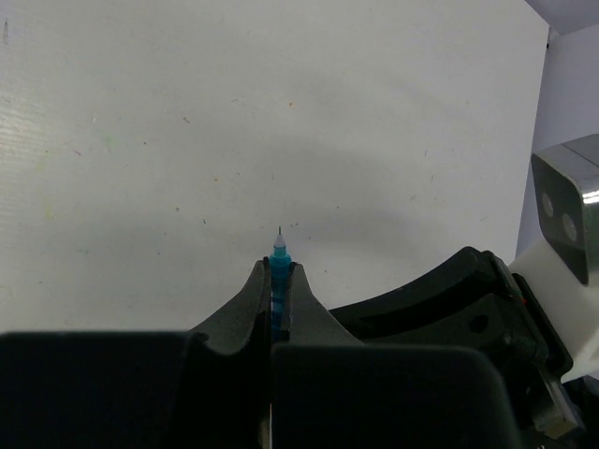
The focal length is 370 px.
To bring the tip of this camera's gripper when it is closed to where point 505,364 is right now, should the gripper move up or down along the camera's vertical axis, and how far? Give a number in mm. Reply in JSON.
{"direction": "down", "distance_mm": 26}

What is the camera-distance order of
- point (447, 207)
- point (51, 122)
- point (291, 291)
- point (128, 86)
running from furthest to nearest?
1. point (447, 207)
2. point (128, 86)
3. point (51, 122)
4. point (291, 291)

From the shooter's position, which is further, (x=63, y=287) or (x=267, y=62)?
(x=267, y=62)

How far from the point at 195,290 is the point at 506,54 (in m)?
0.59

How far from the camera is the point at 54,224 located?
26.3 centimetres

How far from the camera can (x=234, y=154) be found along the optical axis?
33.5cm

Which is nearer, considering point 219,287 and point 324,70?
point 219,287

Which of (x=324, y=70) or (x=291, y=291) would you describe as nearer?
(x=291, y=291)

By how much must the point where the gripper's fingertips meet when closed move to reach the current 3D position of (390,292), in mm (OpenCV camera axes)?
(48, 12, 19)

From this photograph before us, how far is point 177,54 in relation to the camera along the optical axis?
298mm

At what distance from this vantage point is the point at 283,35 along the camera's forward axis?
1.152 ft

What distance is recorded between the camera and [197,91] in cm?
31.1

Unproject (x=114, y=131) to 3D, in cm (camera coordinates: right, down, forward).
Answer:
(-14.1, -7.3, 27.9)

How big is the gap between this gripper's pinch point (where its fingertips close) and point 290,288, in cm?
3.9

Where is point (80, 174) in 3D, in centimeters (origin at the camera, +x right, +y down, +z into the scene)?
(-16.1, -3.9, 26.9)

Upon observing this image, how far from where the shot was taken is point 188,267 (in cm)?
32.2

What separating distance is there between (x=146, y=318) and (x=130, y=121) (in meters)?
0.16

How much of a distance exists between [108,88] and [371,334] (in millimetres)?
258

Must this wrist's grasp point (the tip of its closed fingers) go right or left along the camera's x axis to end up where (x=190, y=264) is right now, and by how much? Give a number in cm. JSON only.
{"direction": "left", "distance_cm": 8.9}

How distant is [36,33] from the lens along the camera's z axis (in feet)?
0.81

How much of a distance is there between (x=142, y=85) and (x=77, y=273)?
154mm

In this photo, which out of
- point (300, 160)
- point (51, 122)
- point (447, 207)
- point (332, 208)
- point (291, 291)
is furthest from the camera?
point (447, 207)

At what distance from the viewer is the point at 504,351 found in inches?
4.49

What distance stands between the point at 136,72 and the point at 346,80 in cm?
21.7

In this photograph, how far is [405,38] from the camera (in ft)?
1.46

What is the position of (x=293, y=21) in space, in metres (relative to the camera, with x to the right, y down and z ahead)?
(-0.005, -0.201, 0.356)

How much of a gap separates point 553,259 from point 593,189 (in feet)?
0.14
